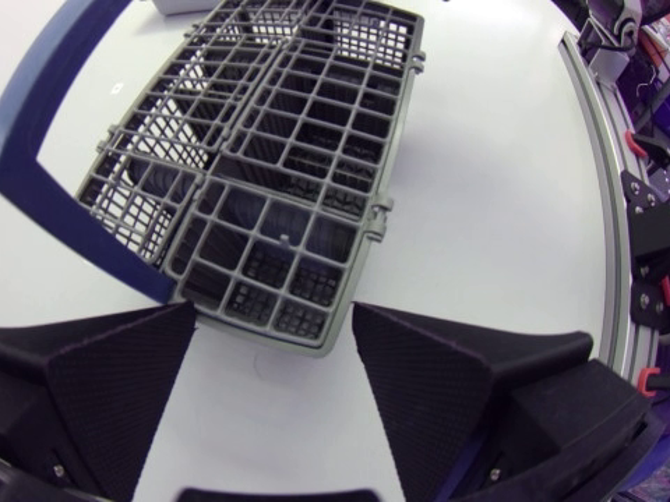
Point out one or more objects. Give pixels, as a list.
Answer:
- basket (278, 181)

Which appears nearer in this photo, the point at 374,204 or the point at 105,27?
the point at 105,27

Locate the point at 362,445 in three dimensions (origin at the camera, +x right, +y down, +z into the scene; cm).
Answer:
(2.6, 14.3, 20.2)

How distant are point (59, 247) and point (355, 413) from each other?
321 millimetres

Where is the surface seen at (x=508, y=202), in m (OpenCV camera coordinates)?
(0.163, -0.040, 0.260)

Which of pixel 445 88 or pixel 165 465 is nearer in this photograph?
pixel 165 465

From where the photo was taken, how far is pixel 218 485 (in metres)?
0.185

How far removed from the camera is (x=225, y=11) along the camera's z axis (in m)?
0.162

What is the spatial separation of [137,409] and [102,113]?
0.386 m

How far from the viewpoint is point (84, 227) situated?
6.3 centimetres

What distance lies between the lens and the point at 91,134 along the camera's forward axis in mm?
275

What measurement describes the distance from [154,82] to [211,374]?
207mm

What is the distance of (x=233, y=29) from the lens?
0.530 feet

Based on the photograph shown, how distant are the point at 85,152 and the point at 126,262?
0.306 meters

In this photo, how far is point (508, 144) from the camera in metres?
0.279

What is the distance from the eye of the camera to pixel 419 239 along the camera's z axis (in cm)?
24.7

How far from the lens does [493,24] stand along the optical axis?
1.141ft

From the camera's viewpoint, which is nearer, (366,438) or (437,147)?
(366,438)
